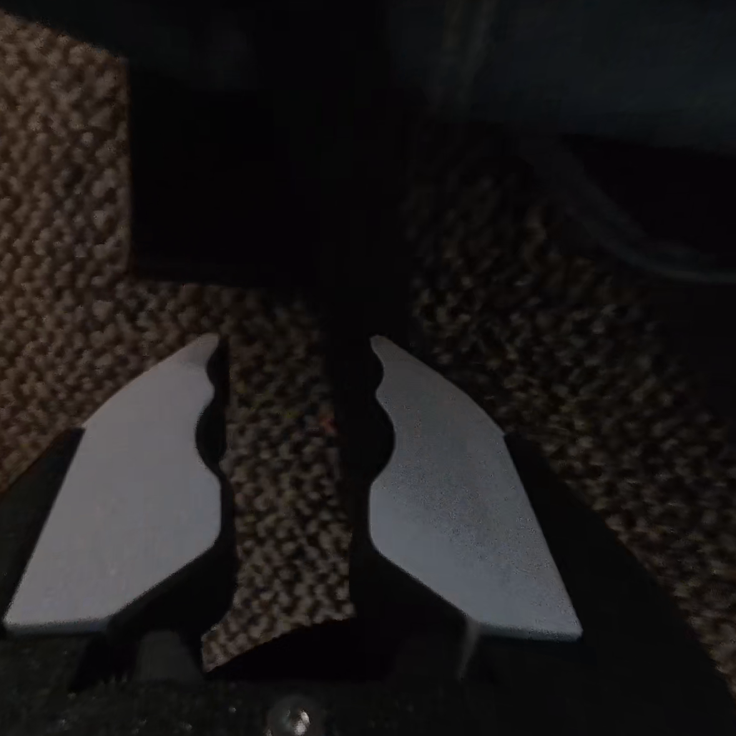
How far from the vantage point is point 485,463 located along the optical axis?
0.091 m

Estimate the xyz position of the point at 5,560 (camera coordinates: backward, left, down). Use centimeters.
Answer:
(-6.2, 5.0, 2.6)

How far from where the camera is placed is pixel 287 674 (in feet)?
0.586

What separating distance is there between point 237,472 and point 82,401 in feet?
0.207

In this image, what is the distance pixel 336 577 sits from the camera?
7.12 inches

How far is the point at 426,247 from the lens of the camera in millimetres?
161

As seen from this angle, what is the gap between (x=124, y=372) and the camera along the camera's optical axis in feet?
0.556

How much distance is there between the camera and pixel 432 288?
163mm

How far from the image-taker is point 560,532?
8.0 cm

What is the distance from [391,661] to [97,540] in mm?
144

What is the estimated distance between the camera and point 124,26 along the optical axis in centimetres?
8.8

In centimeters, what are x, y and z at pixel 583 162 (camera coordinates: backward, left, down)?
(-12.9, -5.0, -4.9)

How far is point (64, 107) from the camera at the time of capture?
0.155 meters

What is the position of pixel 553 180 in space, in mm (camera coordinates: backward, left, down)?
(-130, -43, -45)
